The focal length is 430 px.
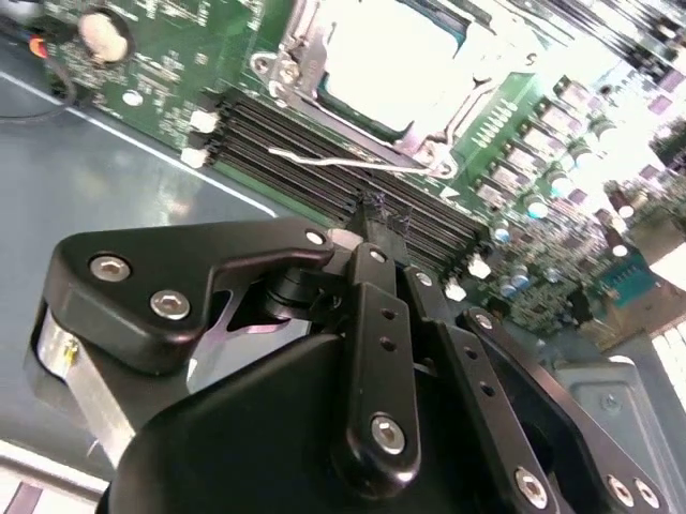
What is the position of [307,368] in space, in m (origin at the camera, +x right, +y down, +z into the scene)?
(-0.006, 0.021, 0.077)

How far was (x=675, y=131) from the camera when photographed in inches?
6.64

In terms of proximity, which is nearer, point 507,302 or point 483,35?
point 483,35

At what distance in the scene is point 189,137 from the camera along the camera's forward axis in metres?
0.193

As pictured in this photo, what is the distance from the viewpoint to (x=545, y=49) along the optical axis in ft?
0.521

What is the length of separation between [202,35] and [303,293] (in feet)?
0.441

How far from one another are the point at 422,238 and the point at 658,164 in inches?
4.19

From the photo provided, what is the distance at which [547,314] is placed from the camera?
24.3 cm

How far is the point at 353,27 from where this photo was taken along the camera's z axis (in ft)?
0.525

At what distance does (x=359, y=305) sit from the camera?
9.1 cm

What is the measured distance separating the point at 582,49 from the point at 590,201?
69 millimetres

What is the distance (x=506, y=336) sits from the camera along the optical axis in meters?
0.115

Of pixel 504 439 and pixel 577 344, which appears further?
pixel 577 344

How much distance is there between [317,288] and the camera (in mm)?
112

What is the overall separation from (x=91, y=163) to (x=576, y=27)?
0.676ft

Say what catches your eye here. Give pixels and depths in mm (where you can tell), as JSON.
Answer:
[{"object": "thin wire lever", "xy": [344, 161]}, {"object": "cover", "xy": [295, 59], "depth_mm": 173}, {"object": "cpu", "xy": [390, 59], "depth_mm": 165}]

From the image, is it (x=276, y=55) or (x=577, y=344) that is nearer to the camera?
(x=276, y=55)

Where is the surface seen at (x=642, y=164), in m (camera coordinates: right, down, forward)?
(0.129, -0.039, 0.180)
